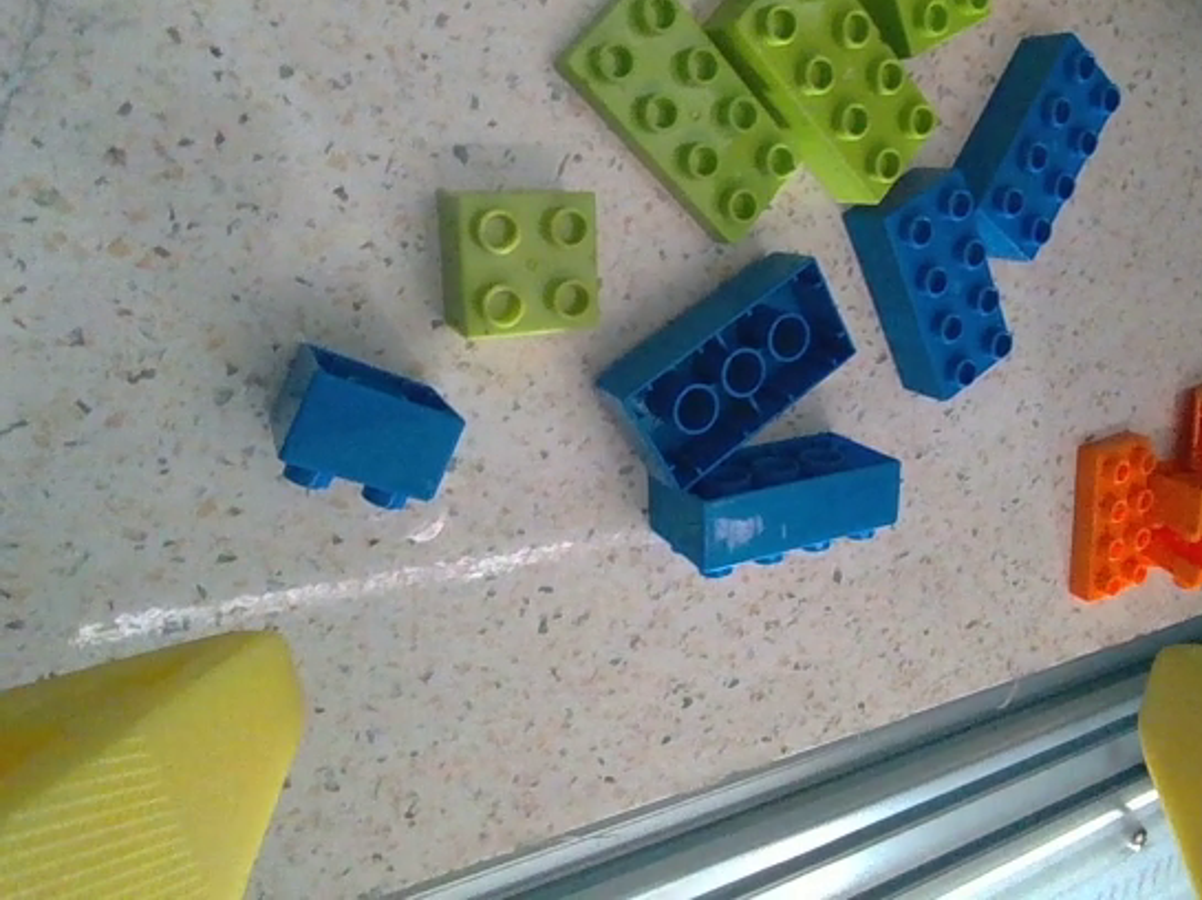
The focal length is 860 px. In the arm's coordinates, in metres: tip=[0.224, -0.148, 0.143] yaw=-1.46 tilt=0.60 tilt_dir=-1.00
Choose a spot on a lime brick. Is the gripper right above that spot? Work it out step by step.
Lime brick: pixel (517, 248)
Going straight down, the gripper lands at: (465, 445)
Gap right in the image ≈ 0.017 m
Gap up in the image ≈ 0.039 m
Image right, in the arm's axes = (cos(yaw), sin(yaw)) = (cos(-1.46), sin(-1.46)) = (0.111, -0.994)
Image up, in the arm's axes = (-sin(yaw), cos(yaw)) = (0.994, 0.111)
Move = gap right · image right + gap up · image up = 0.017 · (0.111, -0.994) + 0.039 · (0.994, 0.111) = (0.041, -0.013) m
Goal = tip + move = (0.224, -0.148) + (0.041, -0.013) = (0.265, -0.161) m
Distance to move = √(0.041² + (-0.013)²) = 0.043 m
Lined up (within 0.02 m)? 0.043 ≥ 0.02, so no
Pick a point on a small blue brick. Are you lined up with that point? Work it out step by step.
Small blue brick: pixel (806, 493)
Going straight down, the gripper lands at: (465, 445)
Gap right in the image ≈ 0.089 m
Gap up in the image ≈ -0.027 m
Image right, in the arm's axes = (cos(yaw), sin(yaw)) = (cos(-1.46), sin(-1.46)) = (0.111, -0.994)
Image up, in the arm's axes = (-sin(yaw), cos(yaw)) = (0.994, 0.111)
Move = gap right · image right + gap up · image up = 0.089 · (0.111, -0.994) + (-0.027) · (0.994, 0.111) = (-0.017, -0.091) m
Goal = tip + move = (0.224, -0.148) + (-0.017, -0.091) = (0.207, -0.239) m
Distance to move = √((-0.017)² + (-0.091)²) = 0.093 m
Lined up (within 0.02 m)? 0.093 ≥ 0.02, so no
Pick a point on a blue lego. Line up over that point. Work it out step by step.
Blue lego: pixel (742, 354)
Going straight down, the gripper lands at: (465, 445)
Gap right in the image ≈ 0.076 m
Gap up in the image ≈ 0.010 m
Image right, in the arm's axes = (cos(yaw), sin(yaw)) = (cos(-1.46), sin(-1.46)) = (0.111, -0.994)
Image up, in the arm's axes = (-sin(yaw), cos(yaw)) = (0.994, 0.111)
Move = gap right · image right + gap up · image up = 0.076 · (0.111, -0.994) + 0.010 · (0.994, 0.111) = (0.018, -0.074) m
Goal = tip + move = (0.224, -0.148) + (0.018, -0.074) = (0.242, -0.222) m
Distance to move = √(0.018² + (-0.074)²) = 0.076 m
Already lined up (within 0.02 m)? 0.076 ≥ 0.02, so no
